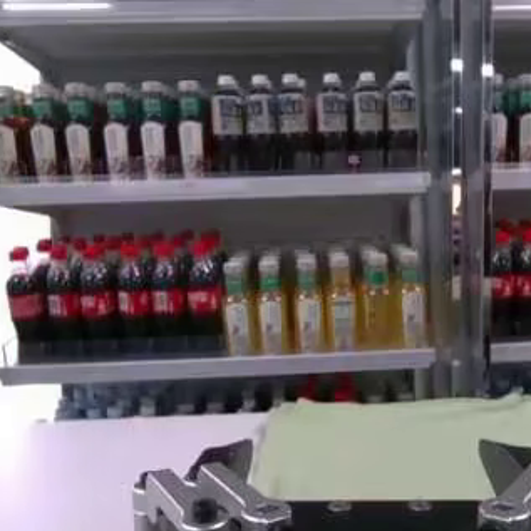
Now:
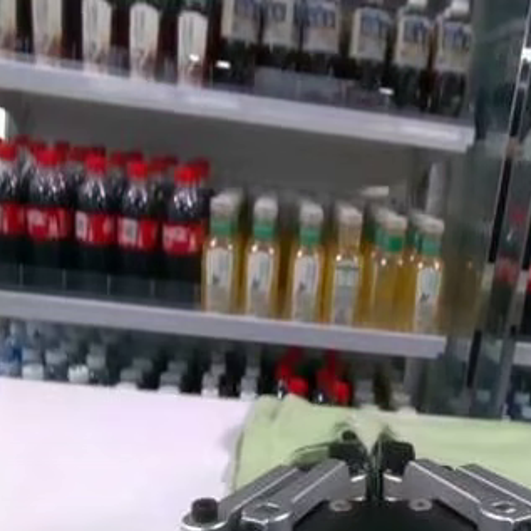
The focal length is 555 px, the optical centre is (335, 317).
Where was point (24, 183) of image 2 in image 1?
[75, 275]
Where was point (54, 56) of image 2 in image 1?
[87, 173]
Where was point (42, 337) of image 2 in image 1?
[101, 398]
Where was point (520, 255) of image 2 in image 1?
[481, 270]
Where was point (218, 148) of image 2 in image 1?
[225, 217]
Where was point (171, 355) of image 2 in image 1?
[209, 398]
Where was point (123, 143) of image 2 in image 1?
[148, 229]
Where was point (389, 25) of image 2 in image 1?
[346, 102]
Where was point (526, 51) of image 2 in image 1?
[455, 104]
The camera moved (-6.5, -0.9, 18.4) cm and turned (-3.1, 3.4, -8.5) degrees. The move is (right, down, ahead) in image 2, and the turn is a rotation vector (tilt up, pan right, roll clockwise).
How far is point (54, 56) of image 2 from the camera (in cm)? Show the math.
Match in image 1: (87, 173)
Lens distortion: small
Without the rotation = (87, 173) rotated by (3.1, -3.4, 8.5) degrees = (69, 96)
Parallax in y = 96 - 56 = 40 px
Pixels from centre = 96 - 317 = -221 px
Depth = (focal length * move down - pixels from centre * move ahead) / parallax = (555 * (-0.9) - (-221) * 18.4) / 40 = (-499.5 - (-4066.4)) / 40 = 3566.9 / 40 = 89.2 cm
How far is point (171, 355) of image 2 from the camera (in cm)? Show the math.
Match in image 1: (209, 398)
Lens distortion: small
Without the rotation = (209, 398) rotated by (3.1, -3.4, 8.5) degrees = (166, 347)
Parallax in y = 347 - 355 = -8 px, too small to triangulate
Depth: about 115.9 cm
